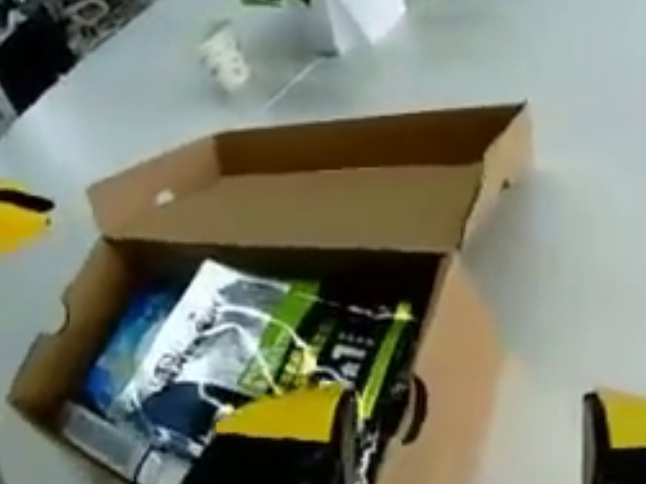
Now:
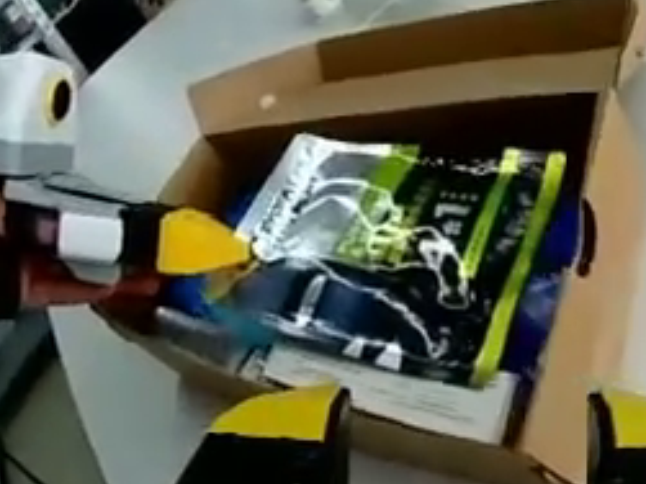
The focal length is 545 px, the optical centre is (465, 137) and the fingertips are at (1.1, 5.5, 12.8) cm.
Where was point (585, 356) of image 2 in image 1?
out of view
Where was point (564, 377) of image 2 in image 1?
out of view
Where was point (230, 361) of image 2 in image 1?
[129, 464]
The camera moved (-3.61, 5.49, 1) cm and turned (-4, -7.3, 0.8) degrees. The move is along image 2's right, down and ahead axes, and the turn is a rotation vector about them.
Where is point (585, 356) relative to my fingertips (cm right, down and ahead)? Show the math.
Match in image 1: out of view, so can't triangulate
Depth ≈ 17.6 cm
Right of the camera ≈ 4.2 cm
Down from the camera ≈ 7.6 cm
From the fingertips = (right, down, depth) − fingertips = (4.2, 7.6, 17.6) − (1.1, 5.5, 12.8) = (3.1, 2.1, 4.8) cm
Is that point where the fingertips would close? no
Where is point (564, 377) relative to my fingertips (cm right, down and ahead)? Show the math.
Match in image 1: out of view, so can't triangulate
Depth ≈ 16.0 cm
Right of the camera ≈ 3.2 cm
Down from the camera ≈ 7.6 cm
From the fingertips = (right, down, depth) − fingertips = (3.2, 7.6, 16.0) − (1.1, 5.5, 12.8) = (2.1, 2.1, 3.2) cm
Is that point where the fingertips would close? no
